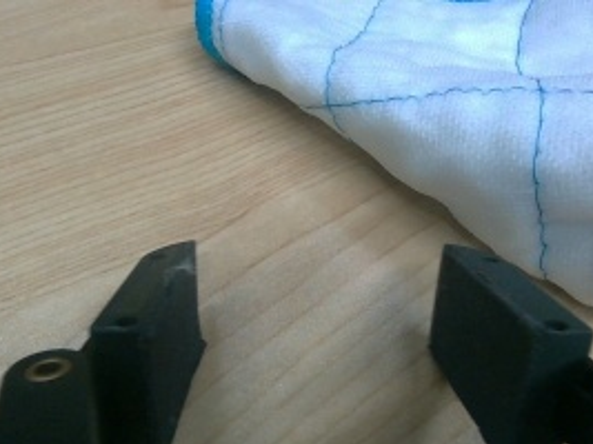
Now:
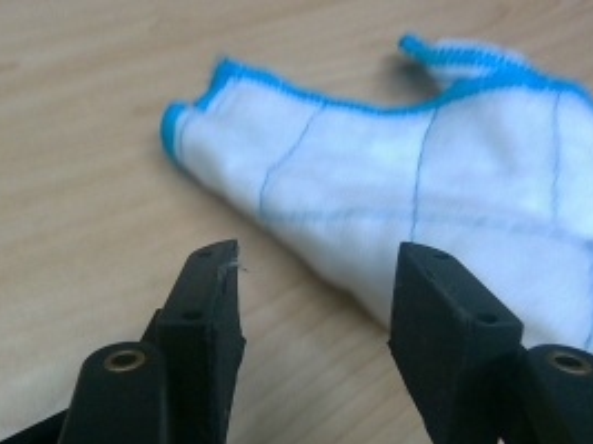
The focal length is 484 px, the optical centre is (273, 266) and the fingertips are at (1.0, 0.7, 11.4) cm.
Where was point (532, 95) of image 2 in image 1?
out of view
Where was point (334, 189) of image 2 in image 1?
[424, 67]
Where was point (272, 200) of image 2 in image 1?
[341, 84]
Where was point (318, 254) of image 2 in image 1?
[406, 149]
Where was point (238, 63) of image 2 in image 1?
out of view
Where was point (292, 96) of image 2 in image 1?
out of view
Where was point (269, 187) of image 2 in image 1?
[337, 69]
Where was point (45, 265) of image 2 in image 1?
[60, 177]
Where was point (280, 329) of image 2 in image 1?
[350, 251]
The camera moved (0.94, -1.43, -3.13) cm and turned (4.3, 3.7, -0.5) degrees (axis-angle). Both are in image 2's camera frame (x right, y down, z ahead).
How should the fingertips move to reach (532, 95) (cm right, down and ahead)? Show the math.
Same point in image 1: out of view, so can't triangulate
Depth by eye ~ 17.5 cm
Right of the camera ~ 9.5 cm
Down from the camera ~ -6.3 cm
From the fingertips = (right, down, depth) - fingertips = (9.5, -6.3, 17.5) - (1.0, 0.7, 11.4) = (8.5, -7.0, 6.1) cm
Between the fingers? no
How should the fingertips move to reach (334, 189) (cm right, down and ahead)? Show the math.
Same point in image 1: (424, 67)
Lens distortion: small
With the camera's turn undone = (424, 67) rotated by (-4.3, -3.7, 0.5) degrees = (388, 112)
Disparity in y = 112 - 189 = -77 px
Pixels from centre = 112 - 266 = -154 px
Depth = (focal length * move down - pixels from centre * move ahead) / disparity = (484 * (-1.43) - (-154) * (-3.13)) / (-77) = (-692.12 - 482.02) / (-77) = -1174.14 / (-77) = 15.2 cm
Right of the camera = (x - centre x) * depth / focal length = (334 - 273) * 15.2 / 484 = 1.9 cm
Down from the camera = (y - centre y) * depth / focal length = (189 - 266) * 15.2 / 484 = -2.4 cm
From the fingertips = (right, down, depth) - fingertips = (1.9, -2.4, 15.2) - (1.0, 0.7, 11.4) = (0.9, -3.1, 3.8) cm
Between the fingers? no
